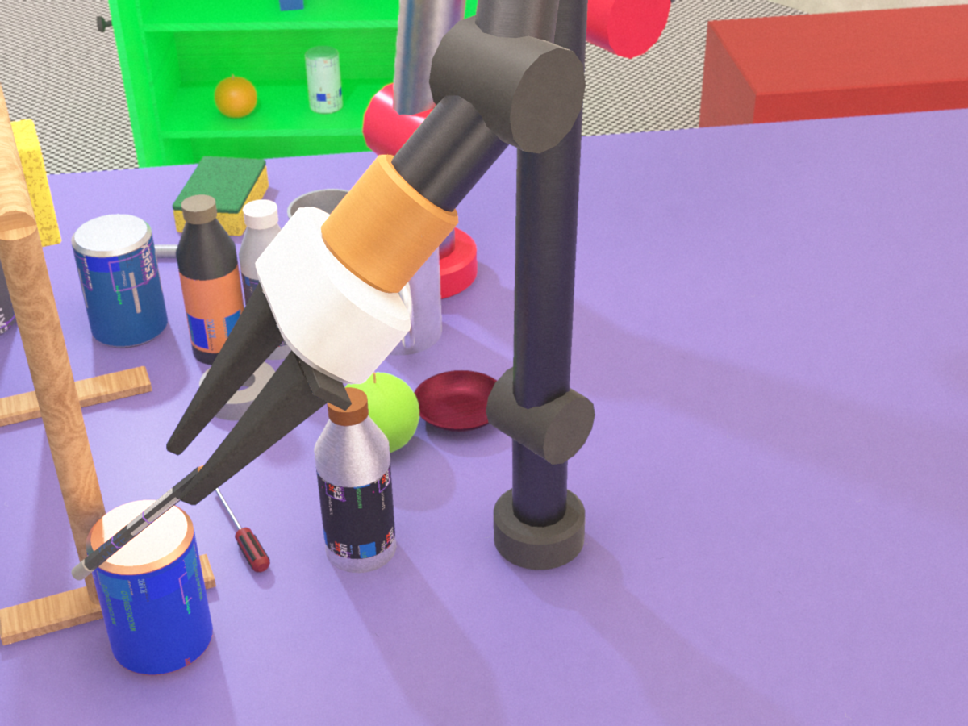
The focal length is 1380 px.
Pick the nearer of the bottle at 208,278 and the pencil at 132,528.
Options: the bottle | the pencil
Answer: the pencil
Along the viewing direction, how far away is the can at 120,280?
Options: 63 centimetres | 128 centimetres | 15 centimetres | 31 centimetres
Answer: 128 centimetres
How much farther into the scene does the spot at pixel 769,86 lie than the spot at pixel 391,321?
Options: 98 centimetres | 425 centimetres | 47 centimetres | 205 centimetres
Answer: 205 centimetres
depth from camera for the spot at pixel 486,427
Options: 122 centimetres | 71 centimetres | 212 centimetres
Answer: 122 centimetres
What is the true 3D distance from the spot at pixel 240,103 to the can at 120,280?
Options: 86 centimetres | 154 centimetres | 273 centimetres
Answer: 154 centimetres
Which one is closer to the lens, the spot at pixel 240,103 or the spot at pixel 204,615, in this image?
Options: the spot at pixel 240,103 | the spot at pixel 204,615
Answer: the spot at pixel 204,615
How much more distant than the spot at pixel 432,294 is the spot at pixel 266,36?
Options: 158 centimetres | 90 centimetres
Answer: 158 centimetres
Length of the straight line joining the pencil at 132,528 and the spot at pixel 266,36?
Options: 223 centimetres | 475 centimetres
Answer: 223 centimetres
